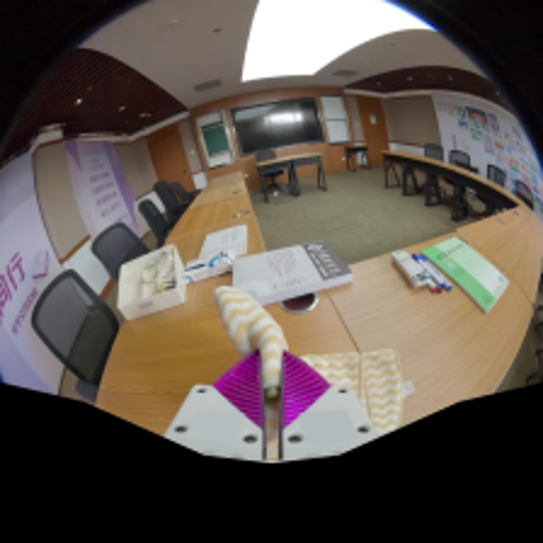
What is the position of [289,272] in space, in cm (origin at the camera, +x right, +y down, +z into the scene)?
(4.4, 0.5, 52.0)

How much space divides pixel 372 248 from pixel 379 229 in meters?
0.486

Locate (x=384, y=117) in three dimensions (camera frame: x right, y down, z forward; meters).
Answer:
(3.681, -5.014, 4.755)

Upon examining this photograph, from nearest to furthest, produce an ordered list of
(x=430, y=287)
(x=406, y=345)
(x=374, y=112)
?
(x=406, y=345), (x=430, y=287), (x=374, y=112)

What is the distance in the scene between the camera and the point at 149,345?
431 mm

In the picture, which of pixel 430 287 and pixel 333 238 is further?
pixel 333 238

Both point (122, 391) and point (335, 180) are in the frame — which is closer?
point (122, 391)

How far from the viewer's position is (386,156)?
3219 millimetres

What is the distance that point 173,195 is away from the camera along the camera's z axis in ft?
7.827

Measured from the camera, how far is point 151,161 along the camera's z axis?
4.537 metres

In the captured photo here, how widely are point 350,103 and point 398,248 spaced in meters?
5.538

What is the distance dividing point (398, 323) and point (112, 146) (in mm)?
5293

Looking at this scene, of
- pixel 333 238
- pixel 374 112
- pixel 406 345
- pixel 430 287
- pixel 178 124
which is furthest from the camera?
pixel 374 112

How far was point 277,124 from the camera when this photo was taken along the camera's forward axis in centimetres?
459.0

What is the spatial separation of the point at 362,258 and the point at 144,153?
5660mm

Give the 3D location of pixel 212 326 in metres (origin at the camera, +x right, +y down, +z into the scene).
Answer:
(-0.135, 0.125, 0.456)

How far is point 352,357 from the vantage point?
29.5cm

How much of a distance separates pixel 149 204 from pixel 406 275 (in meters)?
2.081

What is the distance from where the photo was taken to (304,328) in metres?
0.401

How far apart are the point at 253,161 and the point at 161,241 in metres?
4.337

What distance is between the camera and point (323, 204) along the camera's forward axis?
3206mm

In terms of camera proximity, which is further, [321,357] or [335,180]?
[335,180]

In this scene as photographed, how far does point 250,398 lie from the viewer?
87 millimetres
